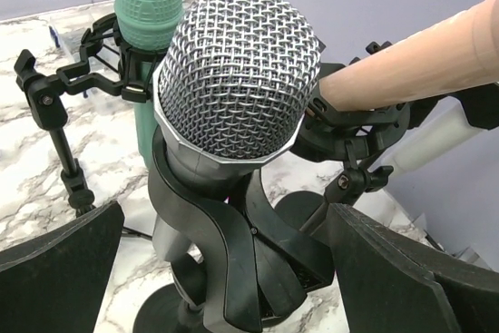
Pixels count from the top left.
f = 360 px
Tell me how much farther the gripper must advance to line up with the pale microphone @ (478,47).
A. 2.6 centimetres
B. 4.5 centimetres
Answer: B
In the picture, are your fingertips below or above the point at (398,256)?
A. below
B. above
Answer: B
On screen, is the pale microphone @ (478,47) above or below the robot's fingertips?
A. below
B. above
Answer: B
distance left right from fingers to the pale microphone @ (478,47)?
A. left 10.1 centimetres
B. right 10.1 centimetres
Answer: B
